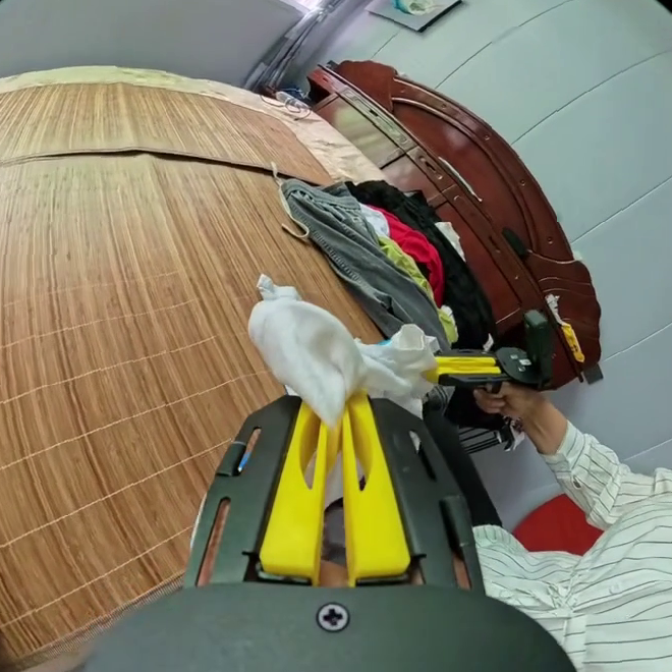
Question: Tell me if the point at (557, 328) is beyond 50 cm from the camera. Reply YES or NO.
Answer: YES

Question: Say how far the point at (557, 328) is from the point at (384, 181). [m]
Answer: About 1.020 m

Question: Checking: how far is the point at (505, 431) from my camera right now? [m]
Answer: About 1.085 m

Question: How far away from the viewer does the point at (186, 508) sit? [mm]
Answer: About 264 mm

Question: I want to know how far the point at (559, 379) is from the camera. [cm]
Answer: About 112.3 cm

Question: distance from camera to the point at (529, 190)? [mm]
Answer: About 1194 mm

